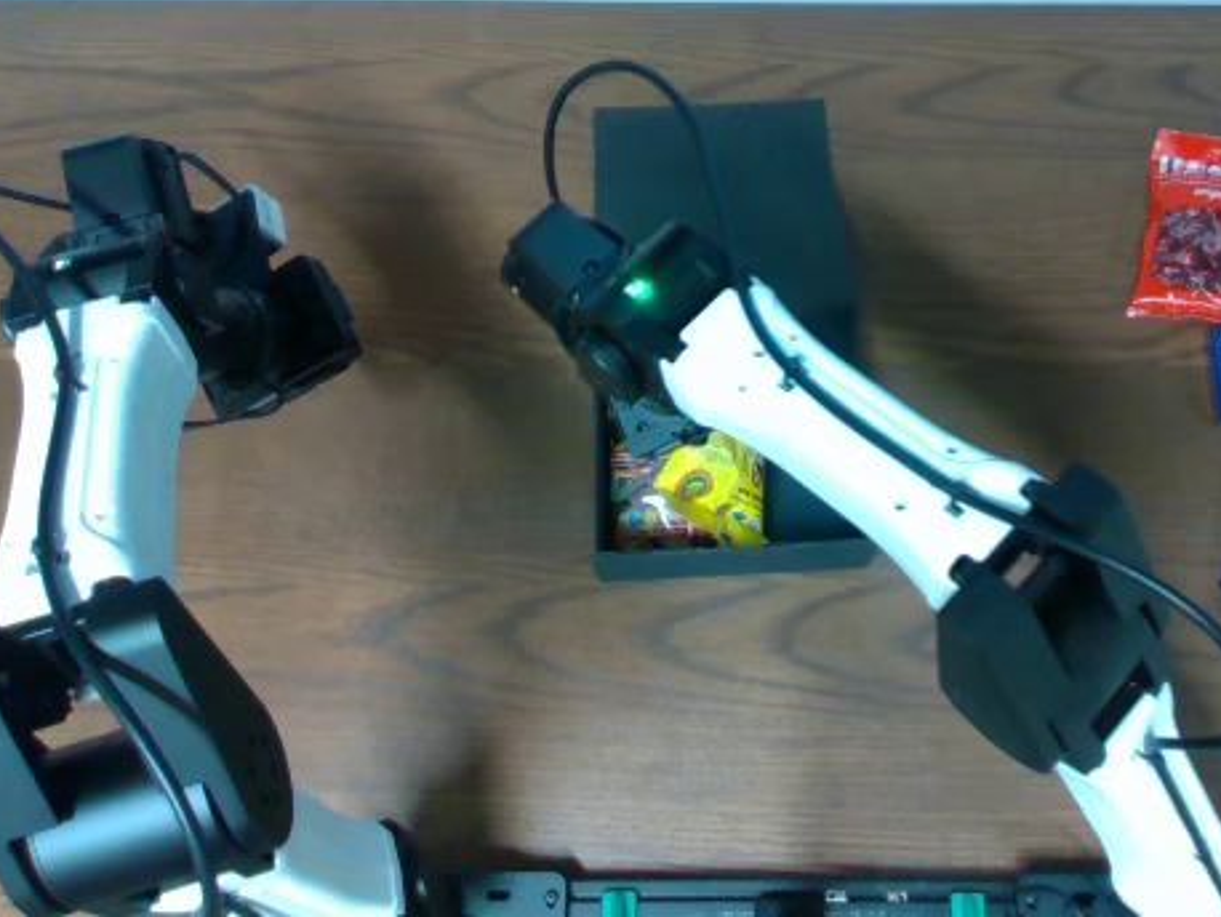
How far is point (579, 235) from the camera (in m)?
0.643
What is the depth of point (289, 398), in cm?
76.6
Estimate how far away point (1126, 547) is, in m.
0.502
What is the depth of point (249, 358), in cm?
69.5
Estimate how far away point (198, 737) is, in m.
0.438
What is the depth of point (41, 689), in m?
0.458
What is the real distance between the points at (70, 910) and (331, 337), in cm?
36.6
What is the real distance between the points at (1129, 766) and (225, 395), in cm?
56.6
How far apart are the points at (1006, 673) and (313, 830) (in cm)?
34.8
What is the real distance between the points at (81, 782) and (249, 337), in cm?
30.5
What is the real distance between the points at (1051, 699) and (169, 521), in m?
0.378
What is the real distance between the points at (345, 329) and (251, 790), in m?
0.345
